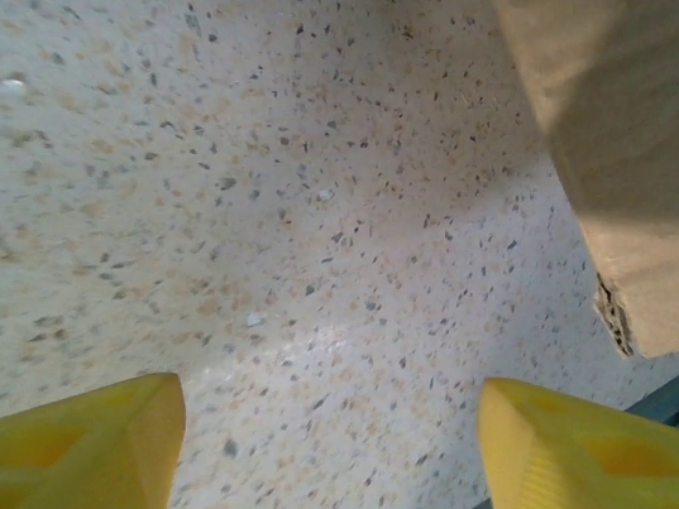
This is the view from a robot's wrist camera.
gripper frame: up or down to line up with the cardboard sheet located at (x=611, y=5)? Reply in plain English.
For pointing at the cardboard sheet located at (x=611, y=5), the required vertical shift in the gripper frame is up.
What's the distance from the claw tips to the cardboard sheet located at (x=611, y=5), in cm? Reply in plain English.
The distance from the fingertips to the cardboard sheet is 8.9 cm.
